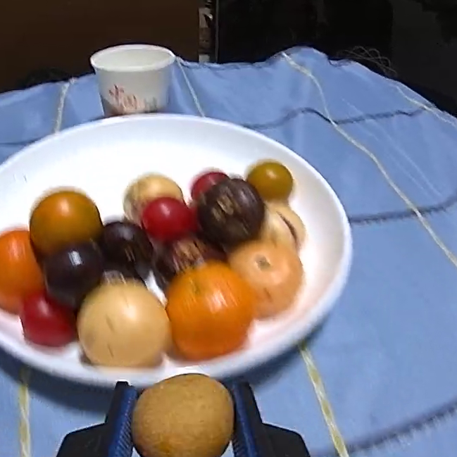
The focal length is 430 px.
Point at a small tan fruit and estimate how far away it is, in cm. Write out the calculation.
Position in the image: (185, 417)
Edges: (132, 423), (233, 423)
Size in pixels = 233 − 132 = 101 px
True size ≈ 2.6 cm
Distance = focal length × true size ÷ size in pixels = 430 × 2.6 ÷ 101 = 11.1 cm
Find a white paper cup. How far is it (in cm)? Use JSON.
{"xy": [134, 74], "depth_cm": 32.2}
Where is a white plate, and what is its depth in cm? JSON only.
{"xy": [99, 157], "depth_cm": 34.2}
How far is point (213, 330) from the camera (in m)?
0.20
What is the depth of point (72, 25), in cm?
99.0
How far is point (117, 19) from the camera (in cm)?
100.6
